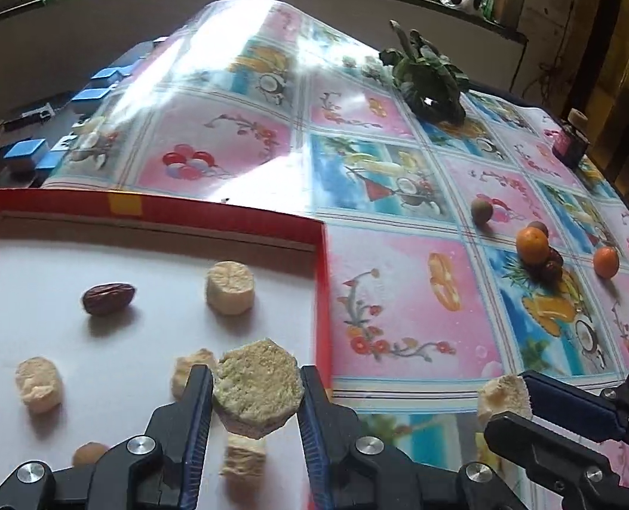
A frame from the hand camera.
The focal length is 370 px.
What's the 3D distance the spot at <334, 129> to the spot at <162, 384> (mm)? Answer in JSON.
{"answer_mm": 323}
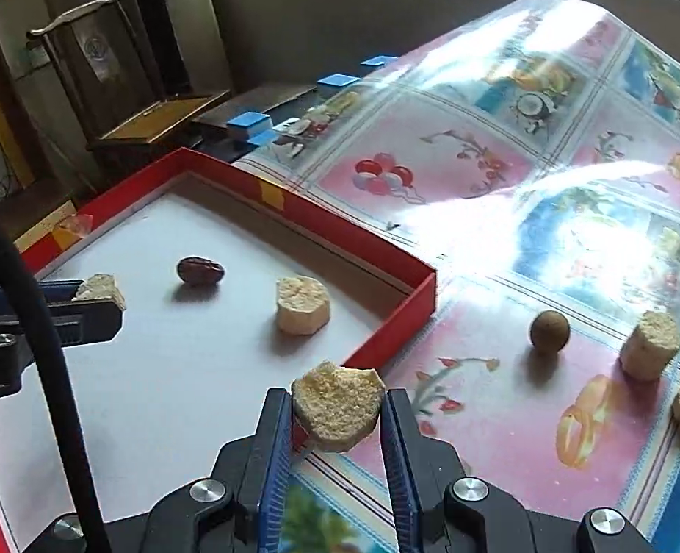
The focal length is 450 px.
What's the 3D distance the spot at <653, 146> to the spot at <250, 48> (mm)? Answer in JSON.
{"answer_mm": 1841}
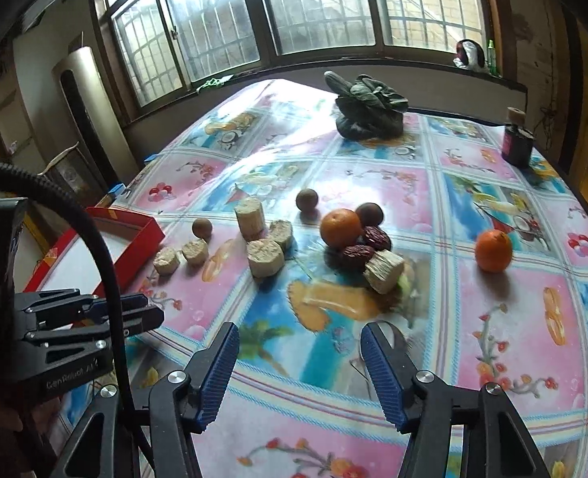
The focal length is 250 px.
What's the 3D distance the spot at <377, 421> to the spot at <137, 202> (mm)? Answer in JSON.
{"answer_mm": 438}
